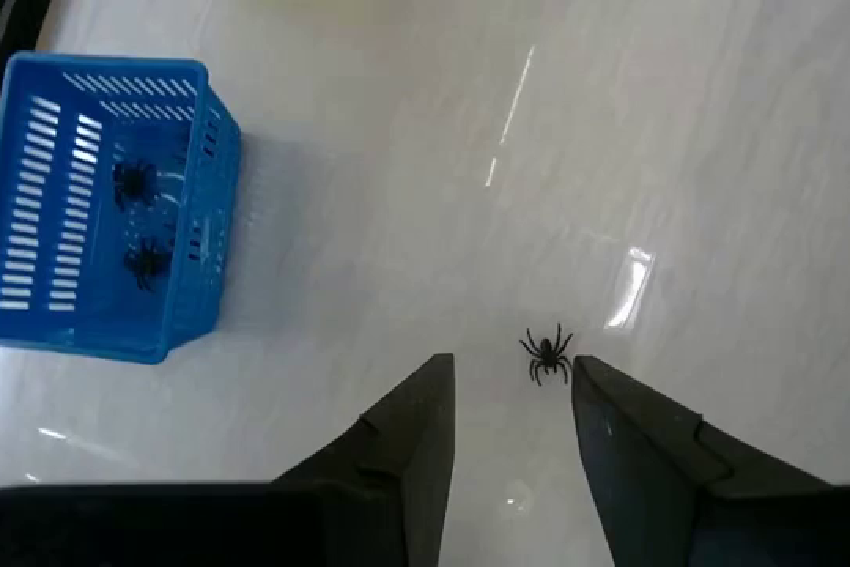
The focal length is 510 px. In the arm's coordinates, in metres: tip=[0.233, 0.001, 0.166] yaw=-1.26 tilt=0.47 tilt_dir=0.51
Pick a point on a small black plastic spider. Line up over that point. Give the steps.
Small black plastic spider: pixel (548, 353)
Where the gripper would land: (519, 359)
Error right in the picture ≈ 0.016 m
Error up in the picture ≈ 0.003 m
Picture right, in the arm's axes = (cos(yaw), sin(yaw)) = (cos(-1.26), sin(-1.26)) = (0.306, -0.952)
Picture up, in the arm's axes = (-sin(yaw), cos(yaw)) = (0.952, 0.306)
Move = error right * picture right + error up * picture up = 0.016 * (0.306, -0.952) + 0.003 * (0.952, 0.306) = (0.008, -0.014) m
Goal = tip + move = (0.233, 0.001) + (0.008, -0.014) = (0.241, -0.013) m
Length of the move = sqrt(0.008^2 + (-0.014)^2) = 0.016 m
Already lined up (within 0.02 m)? 0.016 < 0.02, so yes
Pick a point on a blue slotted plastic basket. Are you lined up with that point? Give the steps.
Blue slotted plastic basket: pixel (48, 205)
Where the gripper would land: (519, 359)
Error right in the picture ≈ -0.264 m
Error up in the picture ≈ 0.086 m
Picture right, in the arm's axes = (cos(yaw), sin(yaw)) = (cos(-1.26), sin(-1.26)) = (0.306, -0.952)
Picture up, in the arm's axes = (-sin(yaw), cos(yaw)) = (0.952, 0.306)
Move = error right * picture right + error up * picture up = -0.264 * (0.306, -0.952) + 0.086 * (0.952, 0.306) = (0.001, 0.278) m
Goal = tip + move = (0.233, 0.001) + (0.001, 0.278) = (0.234, 0.279) m
Length of the move = sqrt(0.001^2 + 0.278^2) = 0.278 m
Lined up (within 0.02 m)? 0.278 >= 0.02, so no
